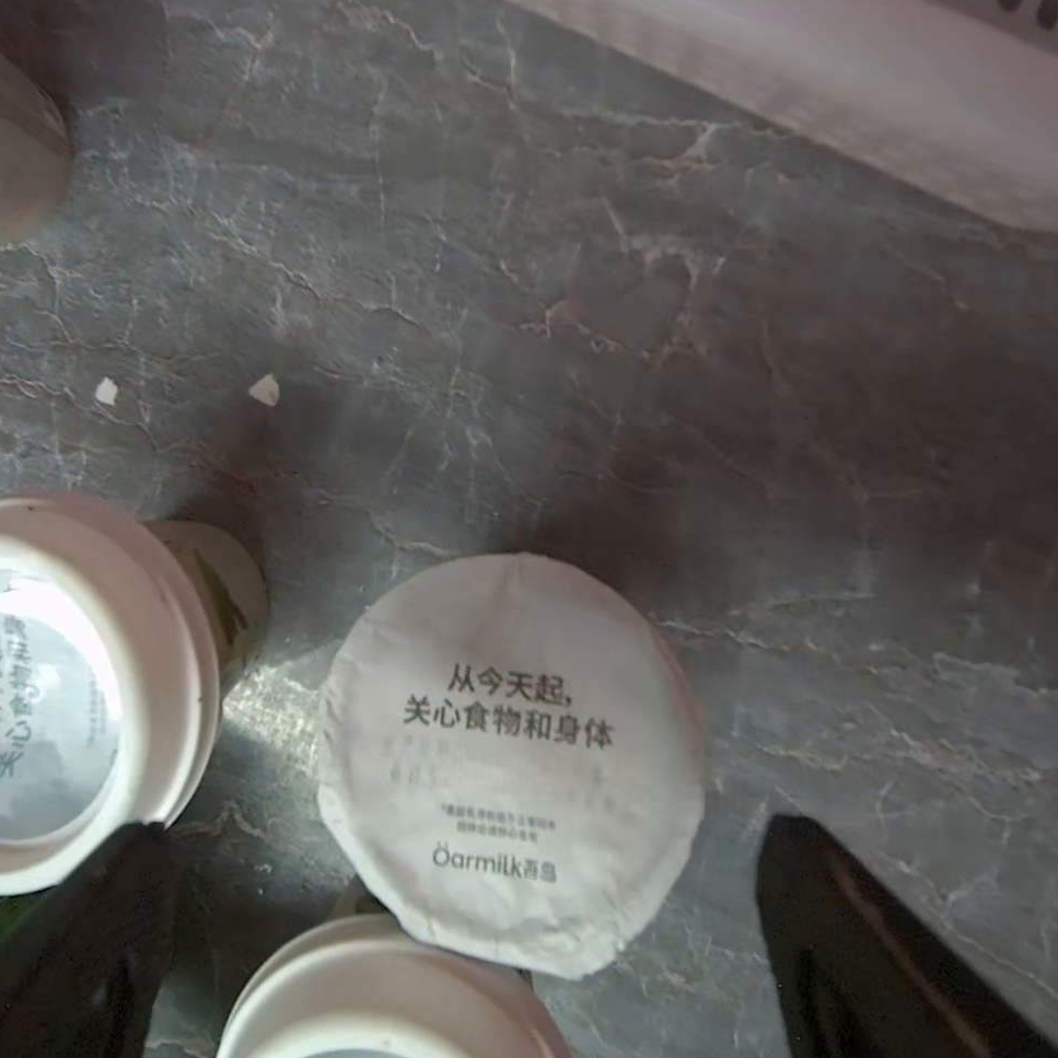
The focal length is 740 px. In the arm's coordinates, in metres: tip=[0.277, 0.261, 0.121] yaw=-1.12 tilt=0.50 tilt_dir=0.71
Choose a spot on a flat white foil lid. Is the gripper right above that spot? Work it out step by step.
Flat white foil lid: at (510, 758)
Going straight down, the gripper lands at: (491, 736)
Error right in the picture ≈ 0.004 m
Error up in the picture ≈ -0.004 m
Picture right, in the arm's axes = (cos(yaw), sin(yaw)) = (cos(-1.12), sin(-1.12)) = (0.436, -0.900)
Picture up, in the arm's axes = (-sin(yaw), cos(yaw)) = (0.900, 0.436)
Move = error right × picture right + error up × picture up = 0.004 × (0.436, -0.900) + (-0.004) × (0.900, 0.436) = (-0.002, -0.005) m
New position = tip + move = (0.277, 0.261) + (-0.002, -0.005) = (0.275, 0.256) m
Distance to move = √((-0.002)² + (-0.005)²) = 0.005 m
Lined up (within 0.02 m)? 0.005 < 0.02, so yes
